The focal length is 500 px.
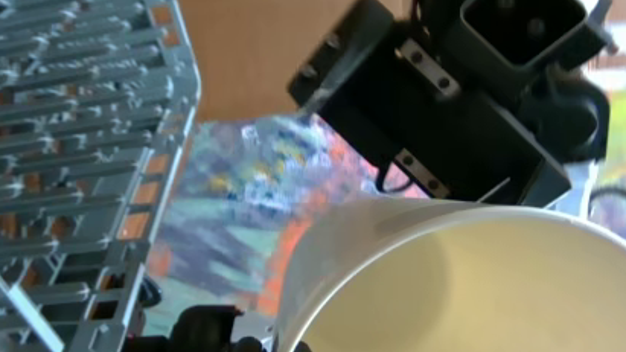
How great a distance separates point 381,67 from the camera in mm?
262

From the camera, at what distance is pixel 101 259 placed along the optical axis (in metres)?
0.458

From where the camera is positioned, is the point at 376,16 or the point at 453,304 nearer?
the point at 453,304

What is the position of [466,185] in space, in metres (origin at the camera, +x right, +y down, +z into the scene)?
(0.080, 0.005, 0.267)

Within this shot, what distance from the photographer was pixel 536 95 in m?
0.270

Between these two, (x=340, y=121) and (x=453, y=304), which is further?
(x=340, y=121)

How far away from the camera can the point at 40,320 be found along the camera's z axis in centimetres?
29.2

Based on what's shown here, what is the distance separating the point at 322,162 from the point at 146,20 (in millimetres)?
442

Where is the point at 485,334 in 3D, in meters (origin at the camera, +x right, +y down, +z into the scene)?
(0.047, 0.043, 0.138)

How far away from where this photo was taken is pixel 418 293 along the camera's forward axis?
0.147 meters

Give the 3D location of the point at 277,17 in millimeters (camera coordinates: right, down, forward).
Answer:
(-60, -263, 826)

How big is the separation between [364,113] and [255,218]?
0.801 metres

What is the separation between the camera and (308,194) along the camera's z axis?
101.3cm

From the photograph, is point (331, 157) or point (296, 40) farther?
point (331, 157)

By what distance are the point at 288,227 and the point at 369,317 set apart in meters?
0.913

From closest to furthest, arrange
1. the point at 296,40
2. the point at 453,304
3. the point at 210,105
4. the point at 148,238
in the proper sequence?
the point at 453,304
the point at 148,238
the point at 296,40
the point at 210,105

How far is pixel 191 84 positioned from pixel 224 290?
0.617 meters

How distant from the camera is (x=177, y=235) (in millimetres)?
1080

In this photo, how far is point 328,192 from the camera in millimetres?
1009

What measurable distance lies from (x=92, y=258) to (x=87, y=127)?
12.6 centimetres

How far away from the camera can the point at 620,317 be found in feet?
0.350

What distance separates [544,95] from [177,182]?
2.743 ft

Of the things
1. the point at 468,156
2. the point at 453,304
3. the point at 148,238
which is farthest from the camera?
the point at 148,238
